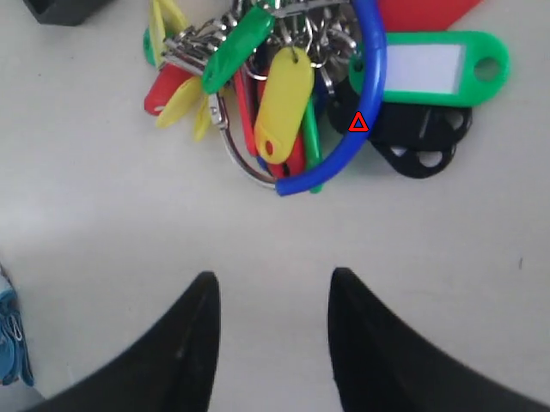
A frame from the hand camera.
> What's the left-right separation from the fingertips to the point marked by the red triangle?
Estimate: 3 centimetres right.
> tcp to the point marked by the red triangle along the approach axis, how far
Close to 3 centimetres.
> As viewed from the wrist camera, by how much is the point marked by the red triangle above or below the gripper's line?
Moving 4 centimetres up aligns it.
